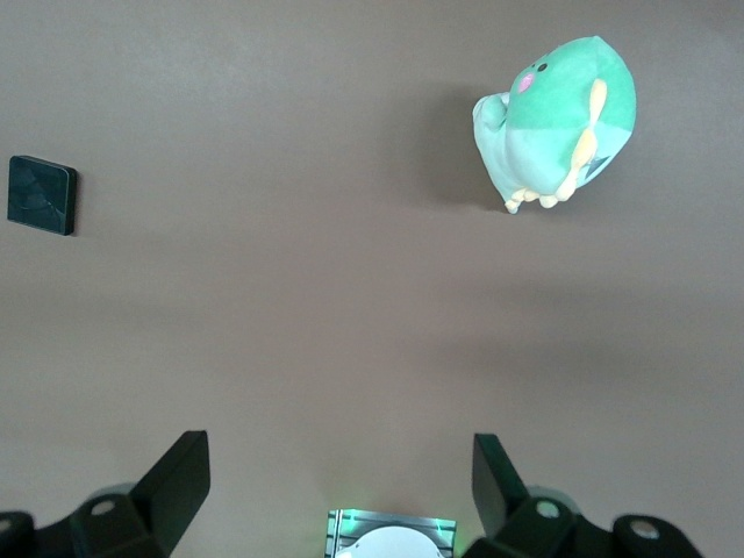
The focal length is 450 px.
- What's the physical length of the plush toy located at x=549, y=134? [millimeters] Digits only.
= 168
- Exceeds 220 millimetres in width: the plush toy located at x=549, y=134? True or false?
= False.
